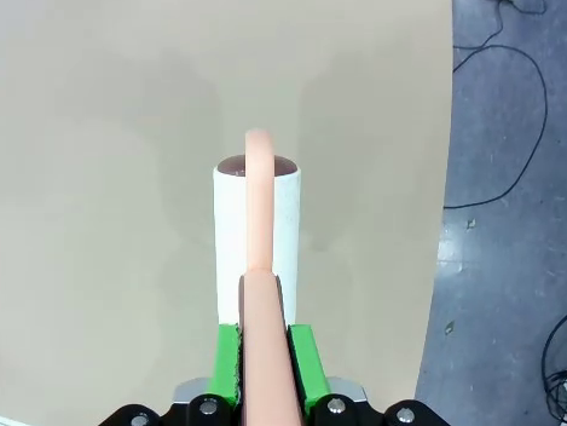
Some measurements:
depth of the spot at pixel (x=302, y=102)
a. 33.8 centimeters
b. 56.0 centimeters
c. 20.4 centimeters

a

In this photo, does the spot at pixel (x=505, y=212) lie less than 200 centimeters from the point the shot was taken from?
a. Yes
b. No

a

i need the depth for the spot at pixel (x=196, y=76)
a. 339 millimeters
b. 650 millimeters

a

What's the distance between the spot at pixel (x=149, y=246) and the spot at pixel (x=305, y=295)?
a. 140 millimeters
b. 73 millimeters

a

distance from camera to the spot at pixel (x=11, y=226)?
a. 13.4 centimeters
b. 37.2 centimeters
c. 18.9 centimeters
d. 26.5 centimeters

b

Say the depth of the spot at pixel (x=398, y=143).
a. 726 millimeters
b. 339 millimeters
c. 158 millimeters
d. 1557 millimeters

b

